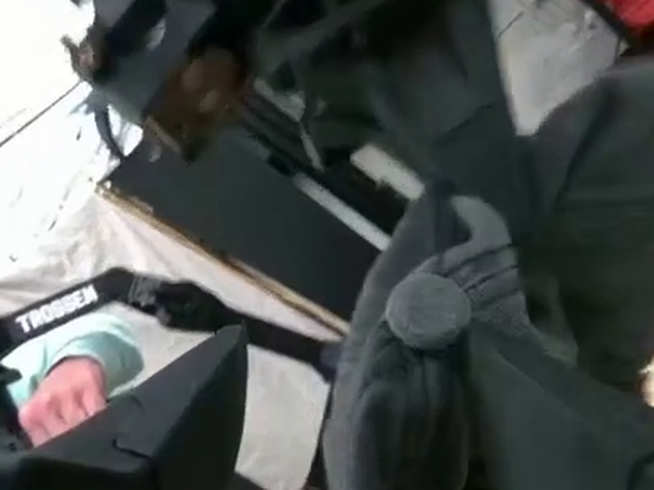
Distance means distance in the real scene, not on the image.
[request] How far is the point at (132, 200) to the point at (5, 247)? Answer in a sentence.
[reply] They're about 0.67 m apart.
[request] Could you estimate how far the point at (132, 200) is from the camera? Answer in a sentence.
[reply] Its depth is about 2.60 m.
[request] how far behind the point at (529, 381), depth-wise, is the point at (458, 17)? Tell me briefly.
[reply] 0.08 m, approximately.
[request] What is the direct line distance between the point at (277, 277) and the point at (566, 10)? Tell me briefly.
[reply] Around 1.84 m, point to point.
